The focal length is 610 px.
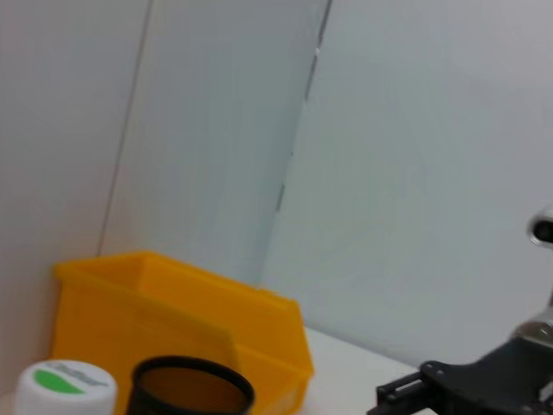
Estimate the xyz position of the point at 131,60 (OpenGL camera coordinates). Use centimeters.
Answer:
(-13.1, 13.3, -55.3)

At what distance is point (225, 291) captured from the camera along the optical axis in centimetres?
61.0

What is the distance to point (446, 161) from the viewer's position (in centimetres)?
86.3

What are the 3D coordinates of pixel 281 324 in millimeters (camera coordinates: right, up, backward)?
(4, -113, -590)

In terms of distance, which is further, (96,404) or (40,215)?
(40,215)

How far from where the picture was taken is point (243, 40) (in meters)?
0.72

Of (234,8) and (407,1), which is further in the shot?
(407,1)

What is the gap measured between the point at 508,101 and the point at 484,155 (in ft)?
0.25

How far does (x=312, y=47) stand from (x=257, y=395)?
0.53 metres

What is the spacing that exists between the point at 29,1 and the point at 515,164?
63.9 centimetres

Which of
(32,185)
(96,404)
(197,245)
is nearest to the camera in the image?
(96,404)

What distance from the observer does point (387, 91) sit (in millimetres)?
887

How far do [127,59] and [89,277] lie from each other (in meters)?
0.20

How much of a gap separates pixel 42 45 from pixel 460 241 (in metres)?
0.61

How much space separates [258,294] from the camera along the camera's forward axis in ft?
1.97

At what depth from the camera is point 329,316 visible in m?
0.93

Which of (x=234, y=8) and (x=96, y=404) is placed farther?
(x=234, y=8)

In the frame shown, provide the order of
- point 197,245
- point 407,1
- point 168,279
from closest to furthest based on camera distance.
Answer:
point 168,279
point 197,245
point 407,1

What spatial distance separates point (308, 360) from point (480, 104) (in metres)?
0.46

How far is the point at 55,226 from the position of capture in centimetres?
52.3

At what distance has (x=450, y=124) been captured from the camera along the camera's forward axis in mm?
859

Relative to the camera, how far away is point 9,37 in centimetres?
43.0

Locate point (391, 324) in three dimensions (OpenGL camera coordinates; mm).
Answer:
(167, -171, -899)
